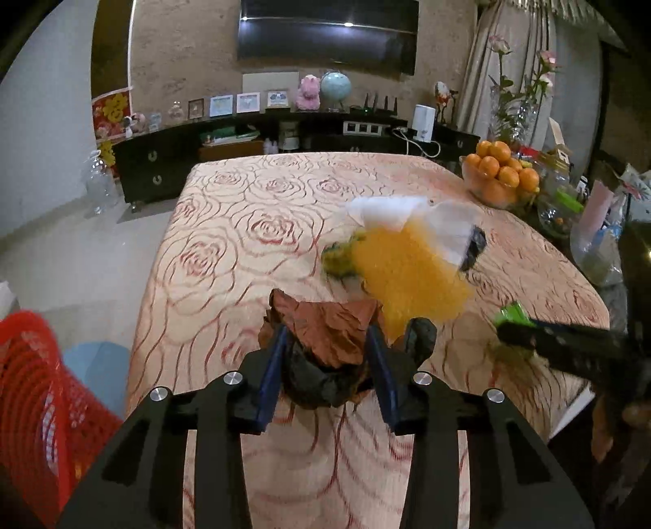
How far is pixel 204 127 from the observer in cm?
103.1

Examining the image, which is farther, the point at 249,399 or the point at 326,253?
the point at 326,253

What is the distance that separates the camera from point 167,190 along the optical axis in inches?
44.47

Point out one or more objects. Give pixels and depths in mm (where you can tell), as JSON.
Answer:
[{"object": "rose-patterned tablecloth", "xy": [228, 228], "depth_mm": 302}, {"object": "crumpled brown-and-black wrapper", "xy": [326, 342]}, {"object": "yellow mesh bag", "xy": [407, 265]}]

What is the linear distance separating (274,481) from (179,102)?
1.499 m

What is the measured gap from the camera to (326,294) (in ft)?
0.743

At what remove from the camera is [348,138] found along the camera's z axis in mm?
1219

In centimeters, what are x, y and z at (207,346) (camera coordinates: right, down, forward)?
(-9.1, 5.9, 17.4)

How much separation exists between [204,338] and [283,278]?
0.094 metres

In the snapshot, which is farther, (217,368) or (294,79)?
(294,79)

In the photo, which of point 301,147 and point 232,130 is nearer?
point 232,130

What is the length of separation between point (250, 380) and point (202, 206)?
0.344 metres

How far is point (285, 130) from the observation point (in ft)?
4.227

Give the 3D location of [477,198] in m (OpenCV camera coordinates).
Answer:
(0.339, -0.161, 0.472)

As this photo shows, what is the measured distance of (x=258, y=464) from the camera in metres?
0.114

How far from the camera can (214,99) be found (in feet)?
3.263

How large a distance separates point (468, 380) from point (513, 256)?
249mm

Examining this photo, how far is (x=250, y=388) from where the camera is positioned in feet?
0.245
